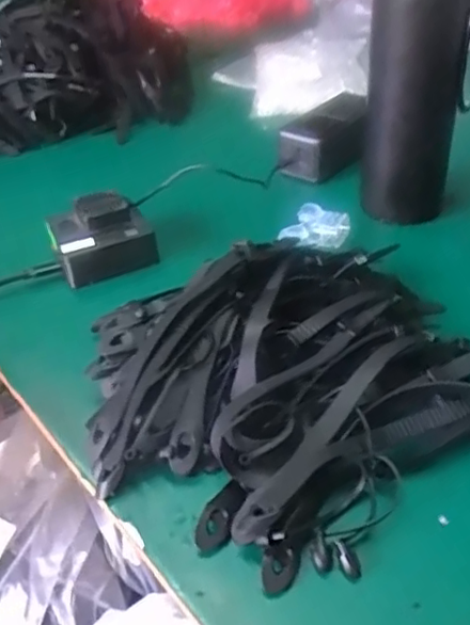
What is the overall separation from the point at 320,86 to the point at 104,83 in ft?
0.861

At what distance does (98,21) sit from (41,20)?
86 mm

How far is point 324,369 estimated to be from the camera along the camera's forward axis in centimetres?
41.5

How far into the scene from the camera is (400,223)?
23.48 inches

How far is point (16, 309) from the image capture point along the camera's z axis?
530mm

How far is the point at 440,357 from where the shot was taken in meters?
0.421

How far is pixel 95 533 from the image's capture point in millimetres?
1053

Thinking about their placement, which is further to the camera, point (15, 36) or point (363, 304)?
point (15, 36)

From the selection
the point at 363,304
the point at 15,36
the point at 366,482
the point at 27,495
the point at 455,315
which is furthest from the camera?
the point at 27,495

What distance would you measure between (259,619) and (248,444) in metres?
0.089

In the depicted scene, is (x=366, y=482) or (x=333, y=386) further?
(x=333, y=386)

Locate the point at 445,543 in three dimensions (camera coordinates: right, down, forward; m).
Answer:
(0.111, 0.122, 0.353)

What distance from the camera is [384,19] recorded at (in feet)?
1.618

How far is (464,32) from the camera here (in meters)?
0.498

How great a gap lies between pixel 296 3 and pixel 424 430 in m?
1.052

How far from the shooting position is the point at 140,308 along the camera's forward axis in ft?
1.494

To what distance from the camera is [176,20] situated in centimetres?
118.8

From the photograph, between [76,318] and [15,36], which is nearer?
[76,318]

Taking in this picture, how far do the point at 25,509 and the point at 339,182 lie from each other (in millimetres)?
720

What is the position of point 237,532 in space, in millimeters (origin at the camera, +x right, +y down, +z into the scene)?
(2, 113, 347)

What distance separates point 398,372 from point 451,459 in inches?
2.32

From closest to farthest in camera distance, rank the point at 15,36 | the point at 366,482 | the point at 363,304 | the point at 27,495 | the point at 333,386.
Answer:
the point at 366,482
the point at 333,386
the point at 363,304
the point at 15,36
the point at 27,495

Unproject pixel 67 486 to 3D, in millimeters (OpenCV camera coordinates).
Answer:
(-258, 269, 1056)
